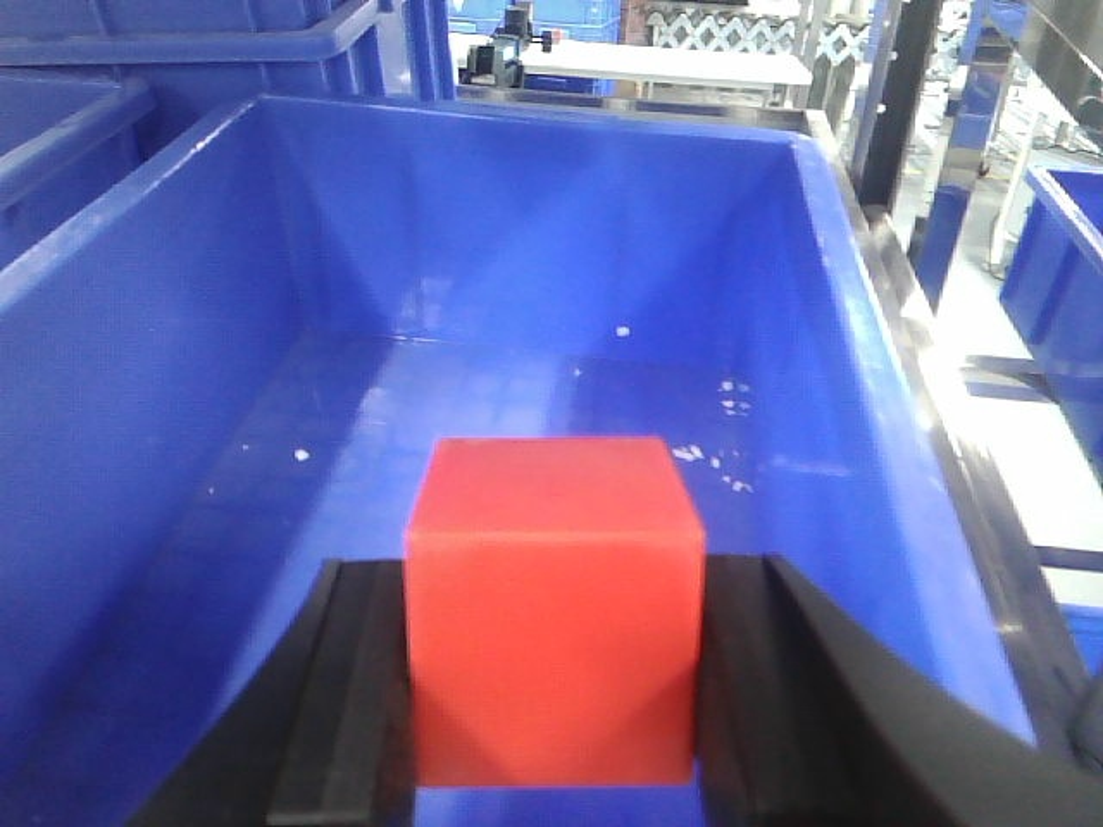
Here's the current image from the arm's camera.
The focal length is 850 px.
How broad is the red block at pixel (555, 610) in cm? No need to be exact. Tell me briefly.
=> 3 cm wide.
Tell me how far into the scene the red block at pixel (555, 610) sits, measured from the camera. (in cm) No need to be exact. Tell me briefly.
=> Roughly 10 cm.
